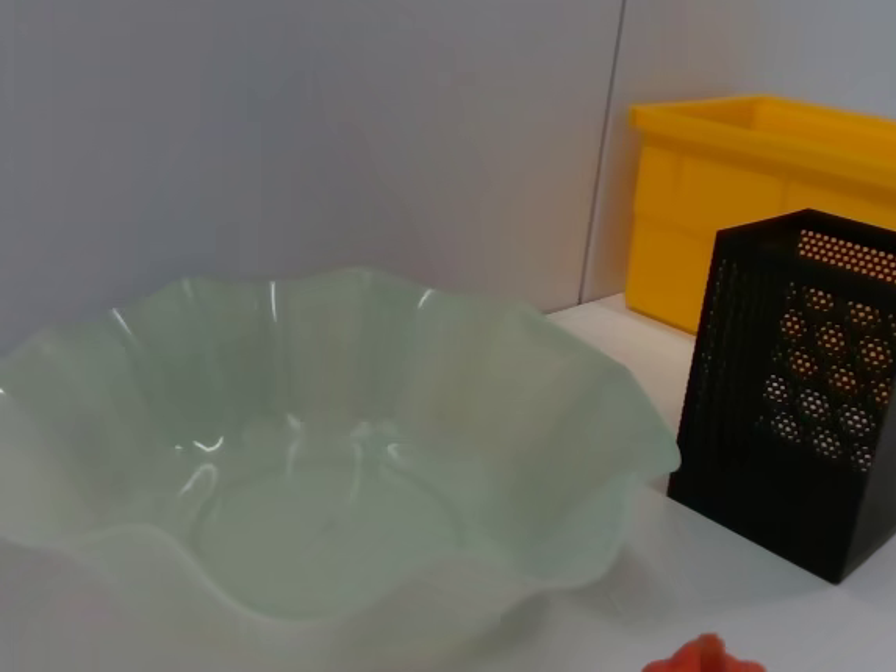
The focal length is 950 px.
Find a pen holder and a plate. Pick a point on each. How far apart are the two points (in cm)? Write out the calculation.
Pen holder: at (821, 389), depth ≈ 32.3 cm
Plate: at (297, 452), depth ≈ 37.4 cm
Gap across the image ≈ 18.9 cm
Depth gap = 37.4 - 32.3 = 5.1 cm
Total distance = √(gap across the image² + depth gap²) = √(18.9² + 5.1²) = 19.6 cm
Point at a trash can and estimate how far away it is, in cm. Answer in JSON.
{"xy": [781, 188], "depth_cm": 47.8}
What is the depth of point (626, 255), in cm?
59.1
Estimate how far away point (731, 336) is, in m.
0.341
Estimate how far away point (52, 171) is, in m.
0.336
